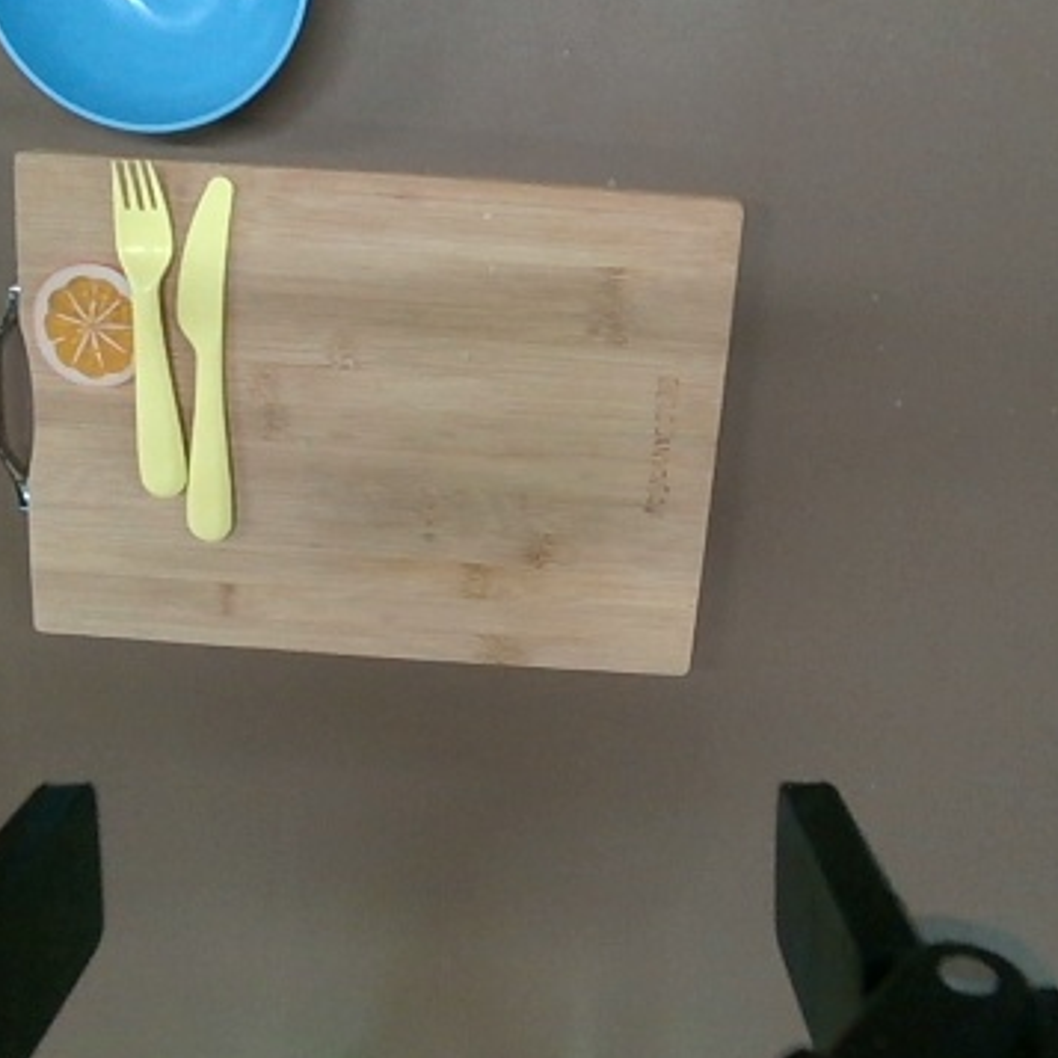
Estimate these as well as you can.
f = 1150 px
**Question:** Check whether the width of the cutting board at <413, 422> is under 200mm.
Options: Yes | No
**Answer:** No

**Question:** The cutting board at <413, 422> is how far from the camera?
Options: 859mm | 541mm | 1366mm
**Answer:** 541mm

